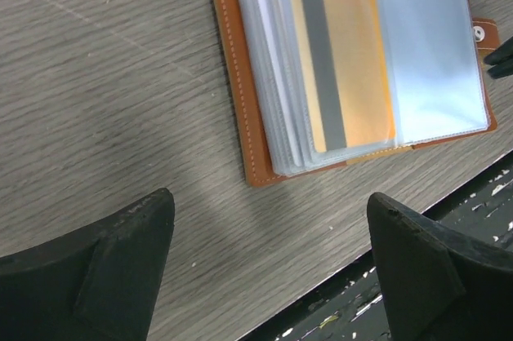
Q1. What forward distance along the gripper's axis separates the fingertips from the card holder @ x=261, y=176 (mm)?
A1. 25 millimeters

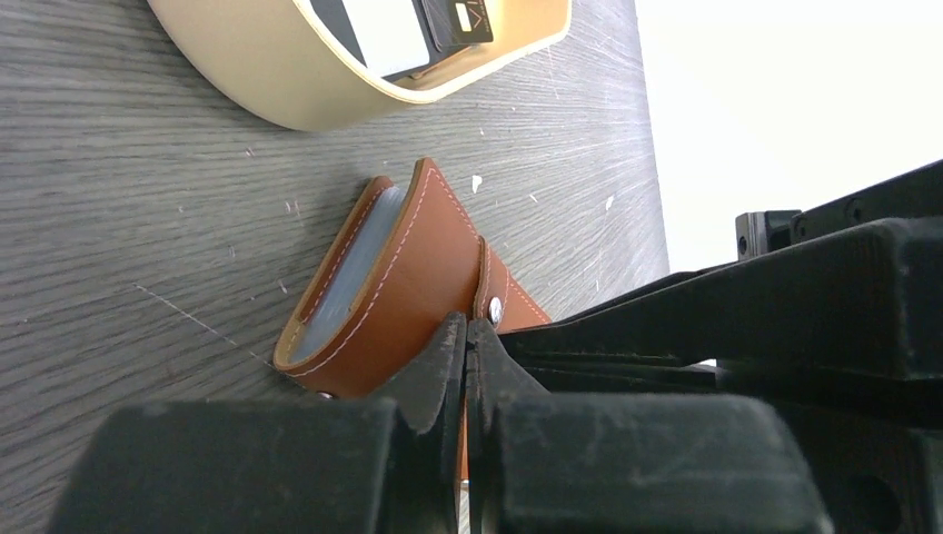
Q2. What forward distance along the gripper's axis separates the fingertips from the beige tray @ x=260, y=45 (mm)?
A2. 10 millimeters

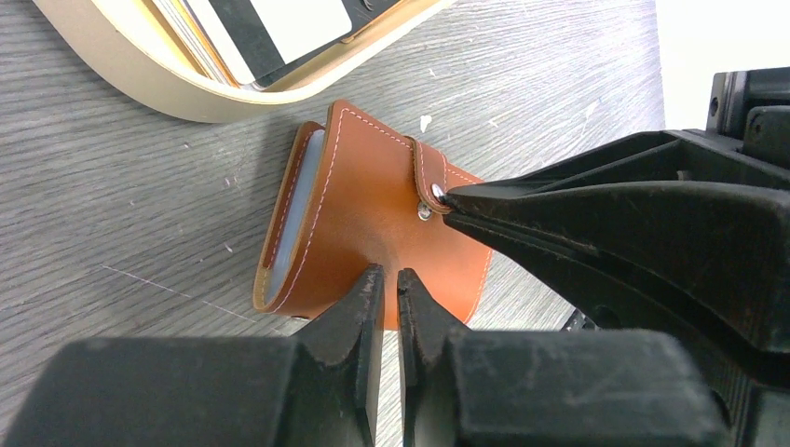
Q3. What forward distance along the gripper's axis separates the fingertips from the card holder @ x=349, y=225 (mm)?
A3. 6 millimeters

